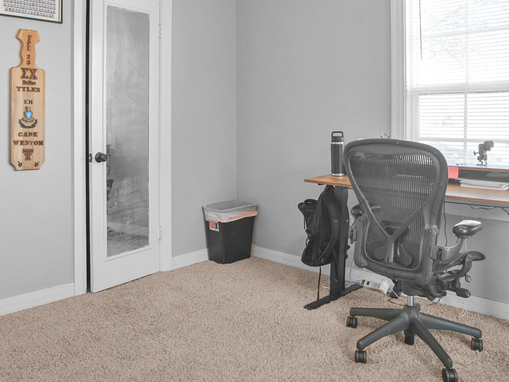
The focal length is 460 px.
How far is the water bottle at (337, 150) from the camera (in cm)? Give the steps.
Opposite edges: (337, 131), (337, 176)
Physical size ≈ 28.7 cm
Apparent size = 176 - 131 = 45 px
Depth = focal length * physical size / apparent size = 460 * 28.7 / 45 = 293.4 cm
